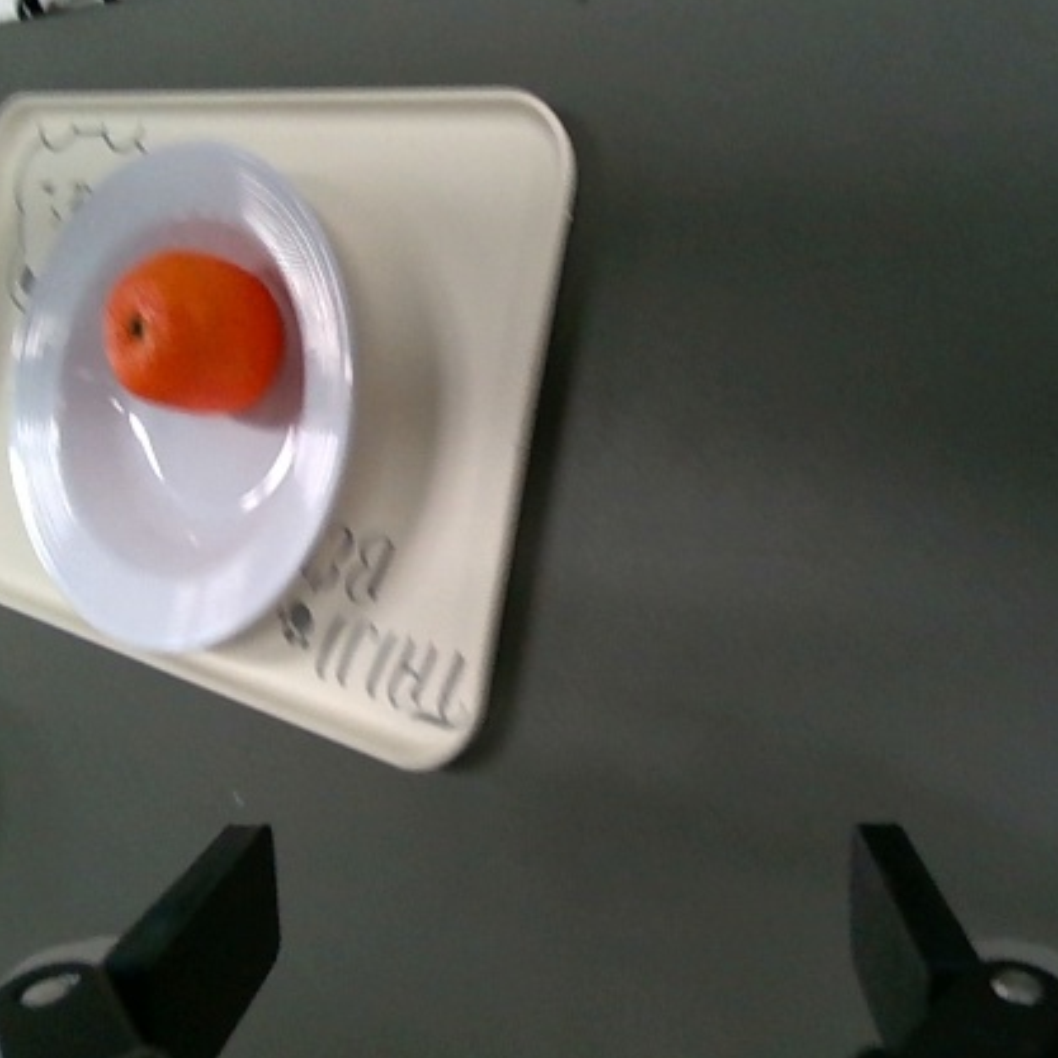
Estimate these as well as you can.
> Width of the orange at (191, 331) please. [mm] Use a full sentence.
The real-world width of the orange at (191, 331) is close to 72 millimeters.
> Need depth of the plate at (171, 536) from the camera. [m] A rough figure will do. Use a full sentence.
Relative to the camera, the plate at (171, 536) sits at a depth of 0.47 meters.
